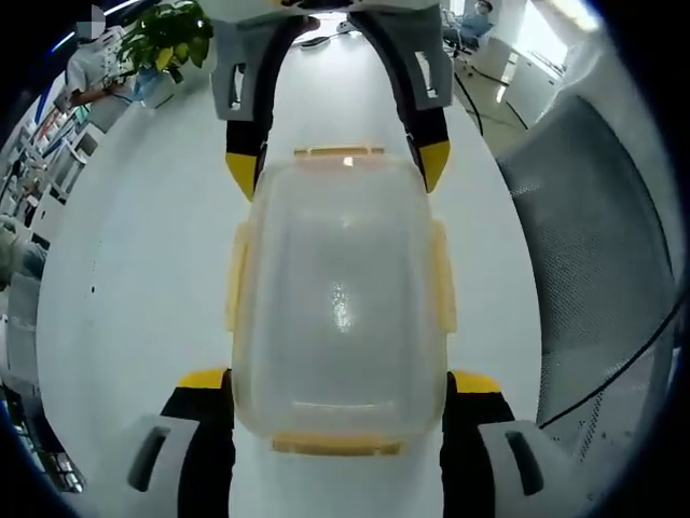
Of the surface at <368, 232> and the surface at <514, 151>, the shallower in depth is the surface at <368, 232>.
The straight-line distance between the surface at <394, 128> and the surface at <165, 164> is 13.9 in.
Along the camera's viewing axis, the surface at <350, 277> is 6.2 in out.
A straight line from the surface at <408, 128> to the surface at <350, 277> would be 4.1 in long.
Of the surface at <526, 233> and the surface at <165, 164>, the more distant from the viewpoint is the surface at <165, 164>.
